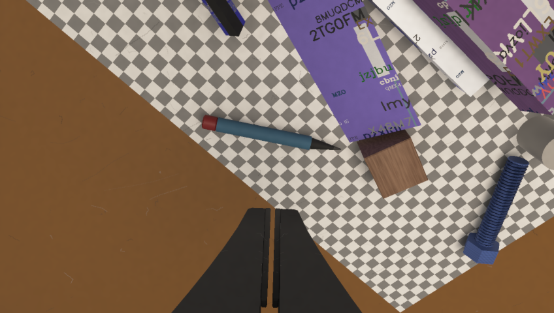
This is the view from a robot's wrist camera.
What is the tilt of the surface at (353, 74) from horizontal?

29 deg

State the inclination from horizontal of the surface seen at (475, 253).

60 deg

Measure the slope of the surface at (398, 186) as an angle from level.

0 deg

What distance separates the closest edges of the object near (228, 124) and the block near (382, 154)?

1.3 cm

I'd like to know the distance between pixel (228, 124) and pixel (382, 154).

11.7 cm

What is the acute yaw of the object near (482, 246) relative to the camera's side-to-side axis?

84 deg

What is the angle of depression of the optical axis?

63 deg

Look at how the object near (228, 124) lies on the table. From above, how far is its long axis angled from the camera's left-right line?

13 deg

